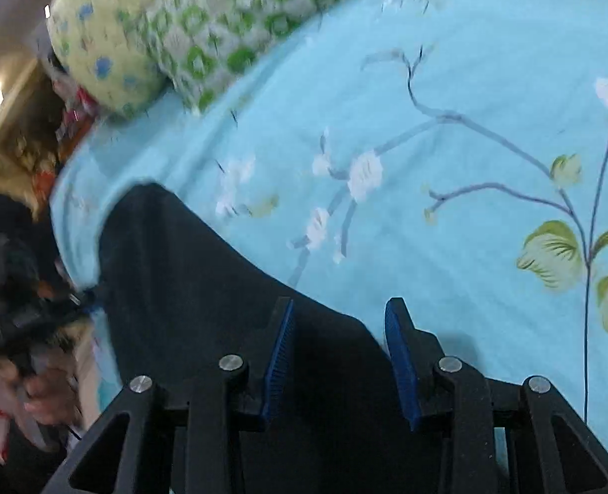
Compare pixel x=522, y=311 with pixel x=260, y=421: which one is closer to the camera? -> pixel x=260, y=421
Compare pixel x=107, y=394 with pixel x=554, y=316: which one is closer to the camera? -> pixel x=554, y=316
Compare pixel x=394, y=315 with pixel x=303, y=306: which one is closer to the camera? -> pixel x=394, y=315
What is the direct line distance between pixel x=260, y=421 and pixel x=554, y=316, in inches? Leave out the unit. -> 4.5
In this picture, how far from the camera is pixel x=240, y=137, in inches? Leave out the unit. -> 10.7
